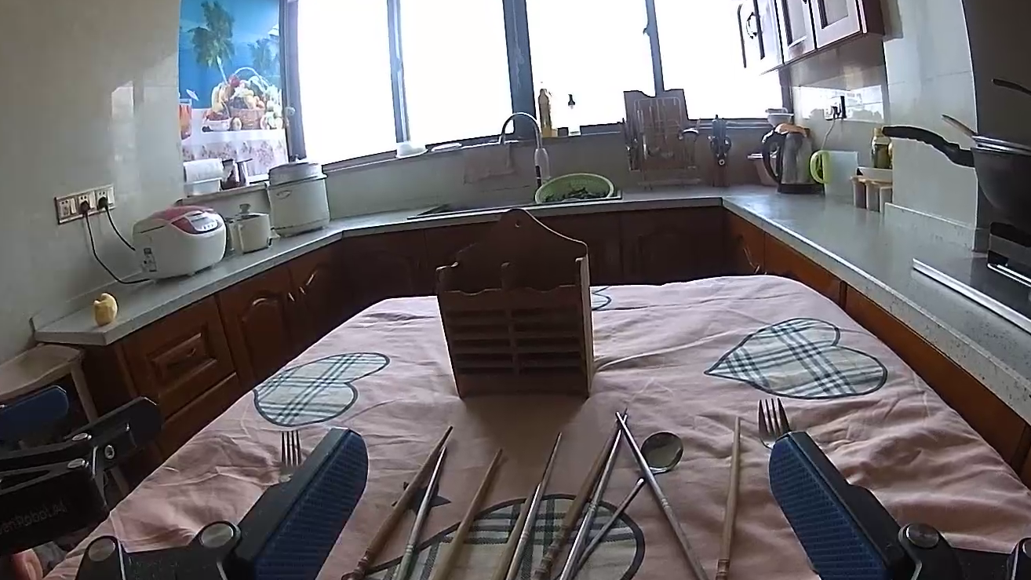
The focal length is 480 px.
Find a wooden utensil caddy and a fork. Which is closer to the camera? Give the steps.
Wooden utensil caddy: pixel (514, 297), depth ≈ 46.6 cm
Fork: pixel (291, 449), depth ≈ 40.0 cm
Depths: 40.0 < 46.6
Answer: fork
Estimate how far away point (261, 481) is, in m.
0.355
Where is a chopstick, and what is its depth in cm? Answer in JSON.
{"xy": [732, 495], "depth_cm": 30.3}
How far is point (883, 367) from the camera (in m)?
0.435
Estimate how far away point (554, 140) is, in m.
2.116
